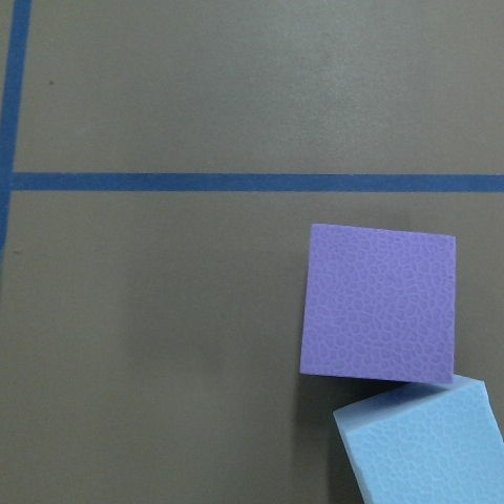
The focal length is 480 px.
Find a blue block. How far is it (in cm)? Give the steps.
Pixel: (422, 443)
Opposite edges: (358, 483), (499, 432)
Size in the image = √((499 − 358)² + (483 − 432)²) = 150 px
Physical size ≈ 5.9 cm
Depth = focal length × physical size ÷ size in the image = 480 × 5.9 ÷ 150 = 18.9 cm
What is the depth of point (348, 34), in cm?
28.3
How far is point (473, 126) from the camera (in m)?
0.276
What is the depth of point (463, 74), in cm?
28.1
